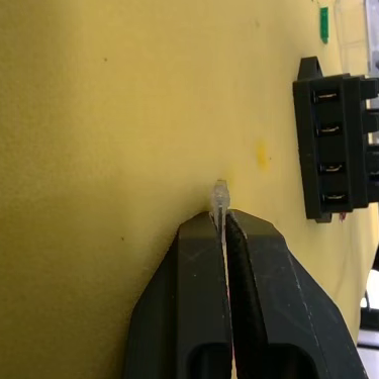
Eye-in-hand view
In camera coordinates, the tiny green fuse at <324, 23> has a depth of eleven inches.
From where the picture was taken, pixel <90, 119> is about three inches away.
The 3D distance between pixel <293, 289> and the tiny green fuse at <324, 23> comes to ten inches.
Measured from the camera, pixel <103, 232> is three inches away.
